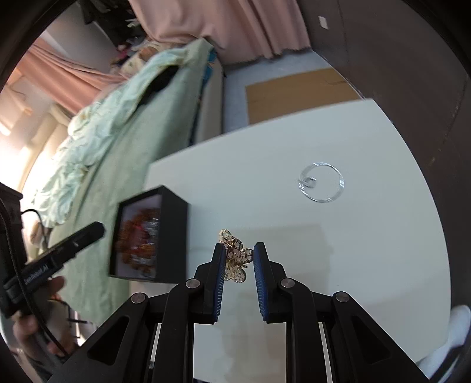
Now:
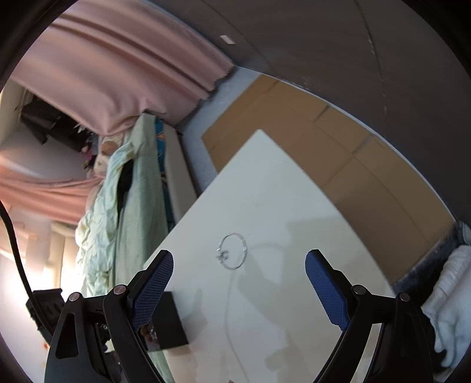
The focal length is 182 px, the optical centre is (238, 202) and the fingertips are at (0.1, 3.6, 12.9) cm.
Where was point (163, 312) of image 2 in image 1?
[170, 222]
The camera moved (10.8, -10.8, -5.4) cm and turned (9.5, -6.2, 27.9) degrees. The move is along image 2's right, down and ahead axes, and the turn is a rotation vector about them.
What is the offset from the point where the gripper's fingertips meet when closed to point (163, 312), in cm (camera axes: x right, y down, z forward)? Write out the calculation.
Match in image 1: (170, 222)
Lens distortion: too large to triangulate
Depth by eye ≈ 26.6 cm
Right of the camera ≈ -13.6 cm
Down from the camera ≈ 19.9 cm
From the fingertips = (right, down, depth) - fingertips = (-13.6, 19.9, 26.6) - (0.1, 3.6, 12.9) = (-13.7, 16.3, 13.7) cm
Is that point where the fingertips would close? no
